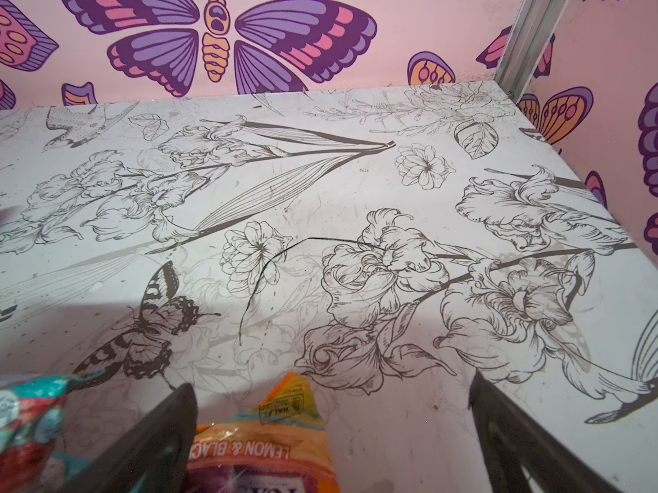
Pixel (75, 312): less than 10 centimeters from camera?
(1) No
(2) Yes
(1)
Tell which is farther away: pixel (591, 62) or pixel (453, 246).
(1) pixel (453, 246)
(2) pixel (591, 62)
(2)
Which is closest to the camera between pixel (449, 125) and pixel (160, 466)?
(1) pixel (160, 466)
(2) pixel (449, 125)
(1)
